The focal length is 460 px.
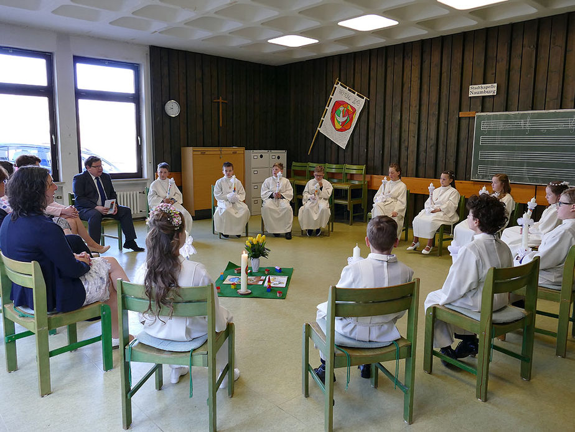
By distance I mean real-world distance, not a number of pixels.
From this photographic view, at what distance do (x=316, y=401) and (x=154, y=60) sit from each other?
7128mm

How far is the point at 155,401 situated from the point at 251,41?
651 cm

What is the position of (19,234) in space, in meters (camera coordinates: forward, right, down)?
(2.68, -1.55, 0.10)

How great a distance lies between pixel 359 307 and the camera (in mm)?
2205

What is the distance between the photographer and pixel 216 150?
8.59m

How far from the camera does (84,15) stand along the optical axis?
6277mm

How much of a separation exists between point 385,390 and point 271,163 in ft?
23.1

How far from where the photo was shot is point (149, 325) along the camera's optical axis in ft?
7.91

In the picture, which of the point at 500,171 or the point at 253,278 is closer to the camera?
the point at 253,278

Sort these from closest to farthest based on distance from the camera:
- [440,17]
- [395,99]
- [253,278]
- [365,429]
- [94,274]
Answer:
[365,429] → [94,274] → [253,278] → [440,17] → [395,99]

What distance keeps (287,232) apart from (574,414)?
5.07 meters

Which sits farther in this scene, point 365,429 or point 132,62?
point 132,62

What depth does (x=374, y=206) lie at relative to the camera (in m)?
7.16

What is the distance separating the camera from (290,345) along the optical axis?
132 inches

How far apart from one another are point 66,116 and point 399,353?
6.88m

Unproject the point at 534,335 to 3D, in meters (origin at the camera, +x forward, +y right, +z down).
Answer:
(3.64, 1.94, 0.94)

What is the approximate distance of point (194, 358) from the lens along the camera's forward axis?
227 centimetres

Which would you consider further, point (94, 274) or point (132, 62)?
point (132, 62)

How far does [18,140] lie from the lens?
7.05 meters

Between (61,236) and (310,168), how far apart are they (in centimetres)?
694

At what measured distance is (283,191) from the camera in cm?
743

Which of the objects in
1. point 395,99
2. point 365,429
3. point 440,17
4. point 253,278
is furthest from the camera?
point 395,99

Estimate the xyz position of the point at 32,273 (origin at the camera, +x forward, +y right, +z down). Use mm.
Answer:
(2543, -1403, 314)
